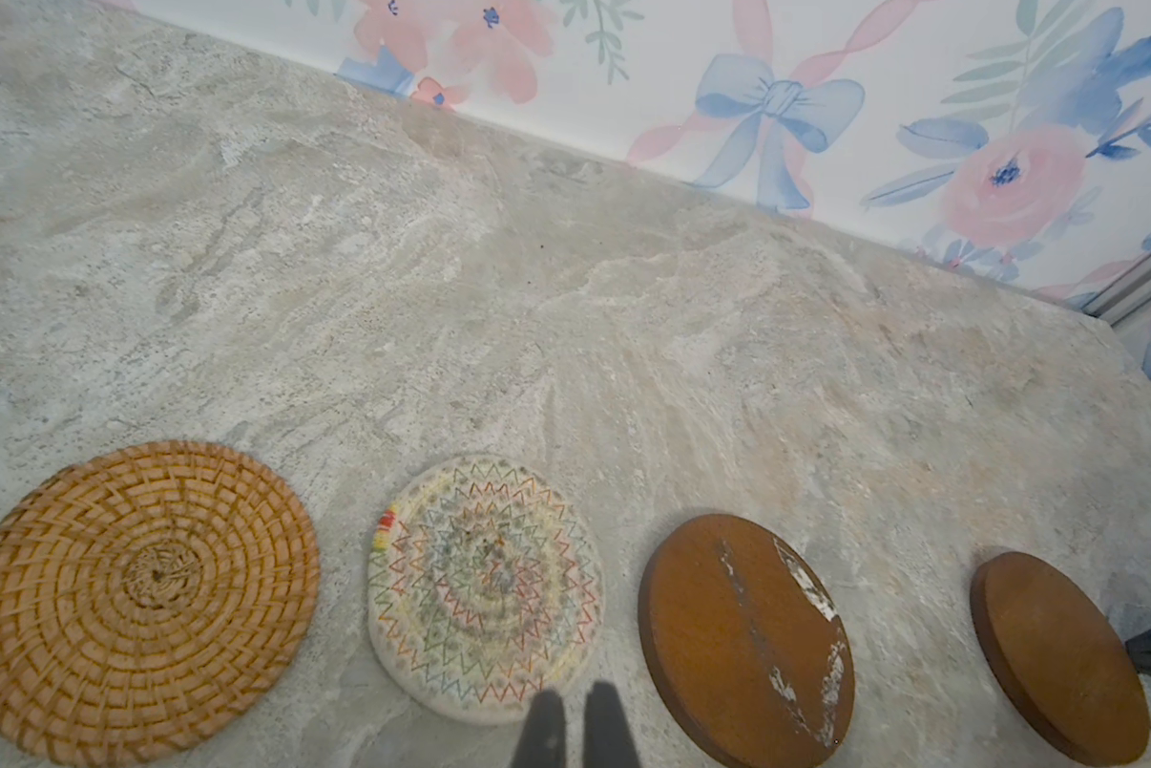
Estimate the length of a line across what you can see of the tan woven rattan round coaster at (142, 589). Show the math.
Actual size ≈ 10.5 cm
Opposite edges: (92, 460), (187, 747)
Size in pixels = √((187 - 92)² + (747 - 460)²) = 302 px
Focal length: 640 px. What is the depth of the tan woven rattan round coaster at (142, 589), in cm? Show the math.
Depth = focal length × actual size / size in pixels = 640 × 10.5 / 302 = 22.3 cm
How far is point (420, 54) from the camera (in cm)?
46.9
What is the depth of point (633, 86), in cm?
50.3
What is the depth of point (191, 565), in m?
0.235
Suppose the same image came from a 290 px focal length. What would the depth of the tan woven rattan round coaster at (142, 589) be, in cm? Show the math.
Depth = focal length × actual size / size in pixels = 290 × 10.5 / 302 = 10.1 cm
